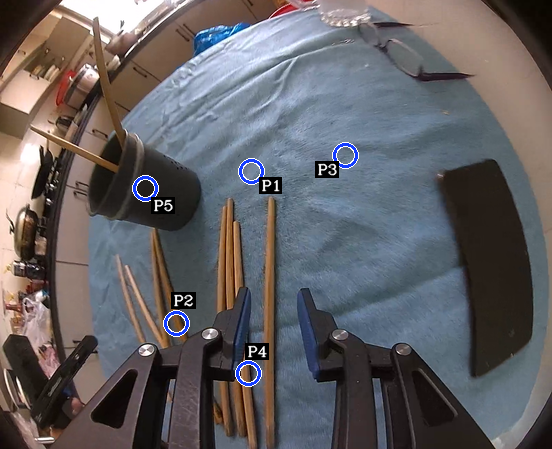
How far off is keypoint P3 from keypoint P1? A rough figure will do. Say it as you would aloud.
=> nine centimetres
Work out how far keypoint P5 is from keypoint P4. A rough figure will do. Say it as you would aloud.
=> eighteen centimetres
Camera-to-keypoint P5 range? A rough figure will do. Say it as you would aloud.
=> fifteen centimetres
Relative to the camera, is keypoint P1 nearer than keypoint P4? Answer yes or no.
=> no
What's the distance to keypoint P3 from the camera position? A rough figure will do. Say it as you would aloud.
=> sixteen centimetres
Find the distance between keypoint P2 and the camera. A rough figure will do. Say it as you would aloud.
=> nineteen centimetres
